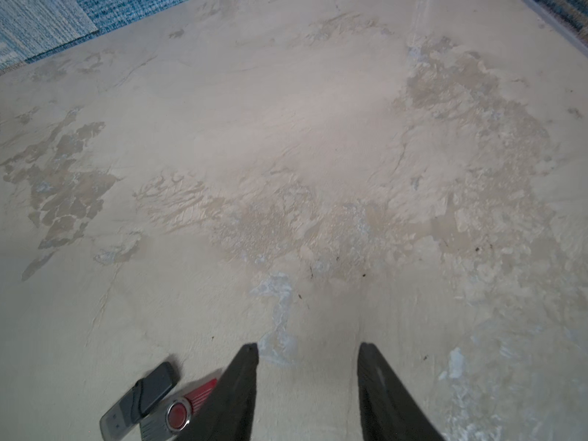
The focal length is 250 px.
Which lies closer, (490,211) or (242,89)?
(490,211)

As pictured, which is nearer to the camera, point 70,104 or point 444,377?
point 444,377

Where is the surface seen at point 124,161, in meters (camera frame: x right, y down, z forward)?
(-0.181, -0.059, 0.277)

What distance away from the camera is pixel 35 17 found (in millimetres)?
392

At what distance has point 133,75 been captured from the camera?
1.093 feet

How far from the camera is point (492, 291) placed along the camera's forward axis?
155mm

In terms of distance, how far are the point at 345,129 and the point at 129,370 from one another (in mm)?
253

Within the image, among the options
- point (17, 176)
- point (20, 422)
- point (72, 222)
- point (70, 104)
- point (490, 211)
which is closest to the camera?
point (490, 211)

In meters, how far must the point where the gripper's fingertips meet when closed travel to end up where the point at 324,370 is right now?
0.080

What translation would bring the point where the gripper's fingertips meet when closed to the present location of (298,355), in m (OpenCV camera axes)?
(-0.003, 0.035, 0.073)

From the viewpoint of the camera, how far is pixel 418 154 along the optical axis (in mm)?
203

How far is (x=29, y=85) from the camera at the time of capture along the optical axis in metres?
0.381

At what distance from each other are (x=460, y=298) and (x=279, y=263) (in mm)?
128

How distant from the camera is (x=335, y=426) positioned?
15.0 cm

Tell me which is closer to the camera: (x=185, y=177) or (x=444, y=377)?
(x=444, y=377)

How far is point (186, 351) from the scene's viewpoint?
0.188m

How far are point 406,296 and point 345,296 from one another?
42 millimetres

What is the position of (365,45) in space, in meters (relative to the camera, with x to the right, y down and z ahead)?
(0.078, -0.178, 0.264)

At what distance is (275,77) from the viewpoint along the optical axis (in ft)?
0.904

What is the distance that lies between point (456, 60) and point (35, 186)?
0.464 metres

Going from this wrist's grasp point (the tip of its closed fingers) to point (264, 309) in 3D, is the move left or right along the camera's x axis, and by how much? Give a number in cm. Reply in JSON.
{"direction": "left", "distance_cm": 2.7}

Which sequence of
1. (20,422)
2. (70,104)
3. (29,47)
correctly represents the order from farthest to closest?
(29,47), (70,104), (20,422)

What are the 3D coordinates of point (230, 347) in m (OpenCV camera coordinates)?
(-0.045, 0.085, 0.181)

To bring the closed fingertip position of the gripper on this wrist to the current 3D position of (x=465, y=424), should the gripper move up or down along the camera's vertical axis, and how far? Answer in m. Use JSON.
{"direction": "down", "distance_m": 0.058}

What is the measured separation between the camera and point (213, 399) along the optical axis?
68 mm

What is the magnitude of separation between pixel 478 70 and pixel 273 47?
22.0 cm

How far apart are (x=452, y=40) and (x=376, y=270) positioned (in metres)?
0.236
